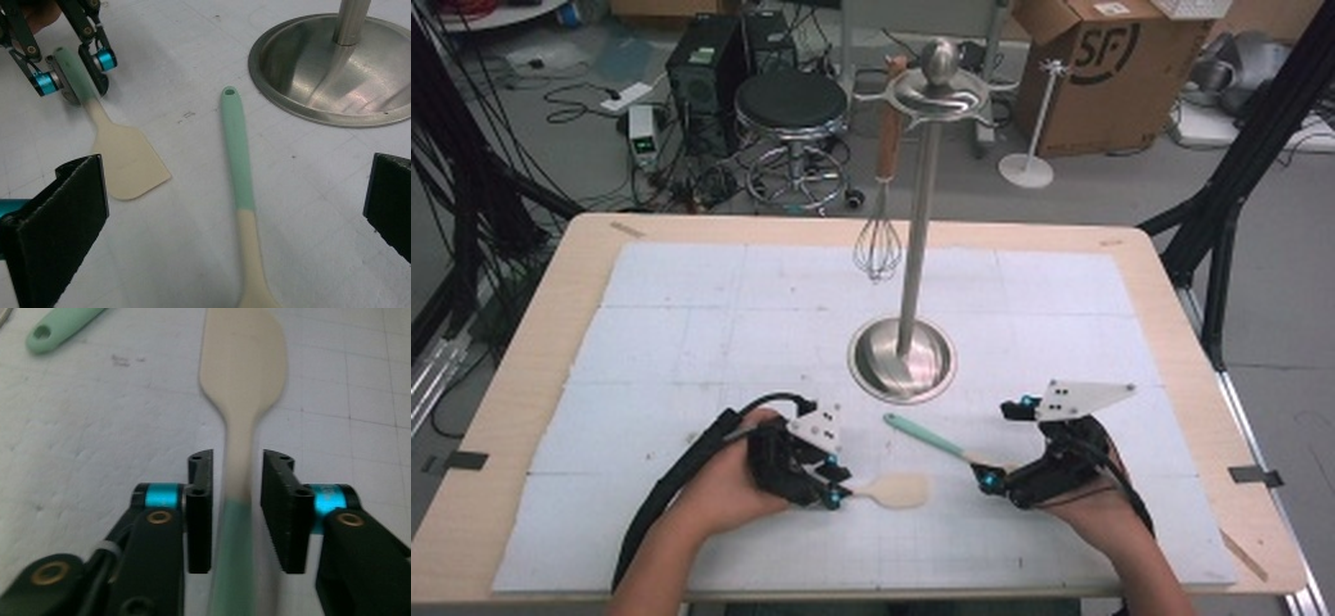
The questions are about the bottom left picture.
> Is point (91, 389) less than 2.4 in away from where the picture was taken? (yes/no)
No.
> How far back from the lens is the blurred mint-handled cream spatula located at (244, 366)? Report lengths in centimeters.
Approximately 12.3 cm.
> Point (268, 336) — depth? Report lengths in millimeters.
Approximately 133 mm.
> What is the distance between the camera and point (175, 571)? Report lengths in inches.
Approximately 2.0 in.
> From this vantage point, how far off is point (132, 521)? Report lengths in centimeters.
Approximately 7.0 cm.
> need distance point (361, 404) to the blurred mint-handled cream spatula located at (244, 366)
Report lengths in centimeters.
Approximately 6.2 cm.
